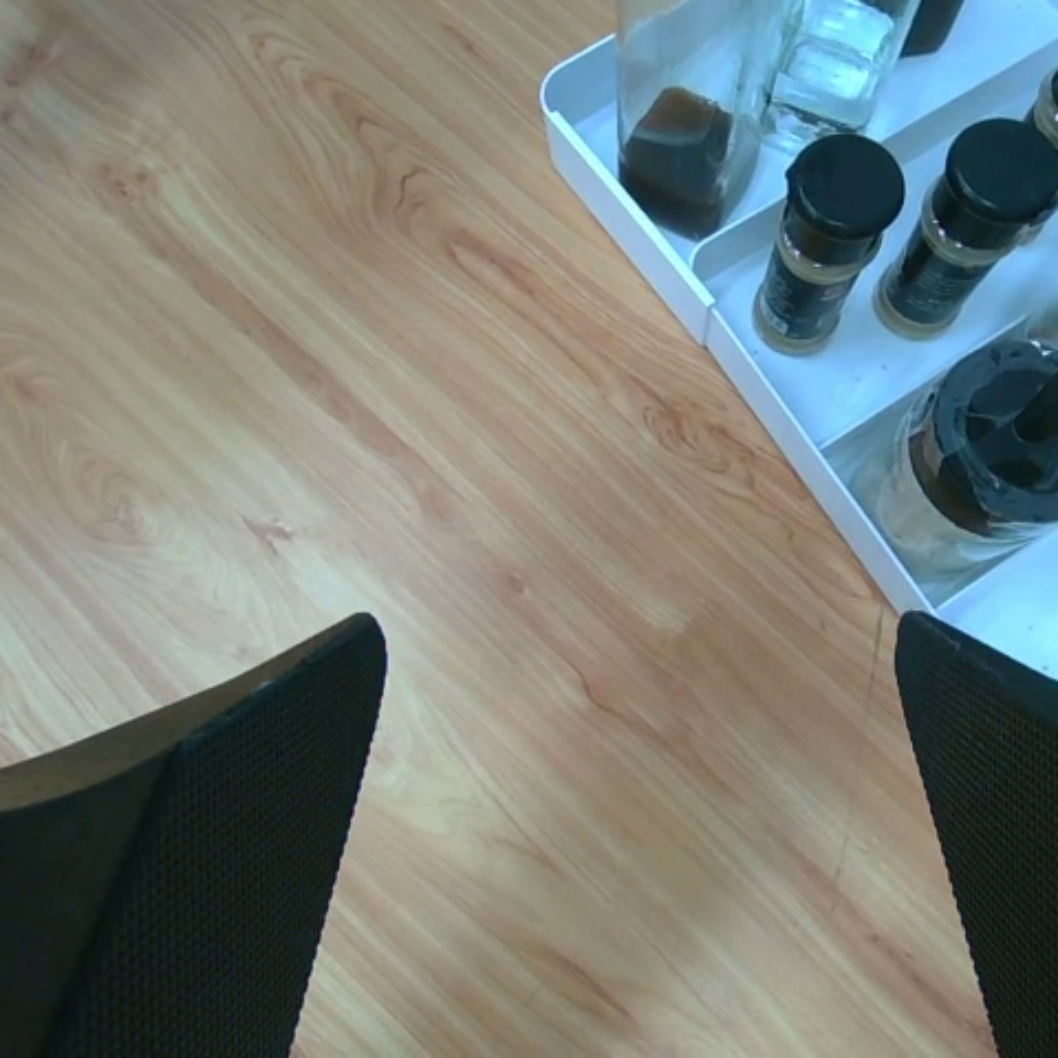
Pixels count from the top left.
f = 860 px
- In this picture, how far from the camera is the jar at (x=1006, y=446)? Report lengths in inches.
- The depth is 10.5 in.
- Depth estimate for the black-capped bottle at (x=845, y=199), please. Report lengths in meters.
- Maybe 0.294 m.
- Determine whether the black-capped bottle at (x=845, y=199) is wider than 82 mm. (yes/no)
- no
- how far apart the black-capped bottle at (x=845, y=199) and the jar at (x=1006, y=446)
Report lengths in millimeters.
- The distance is about 102 mm.
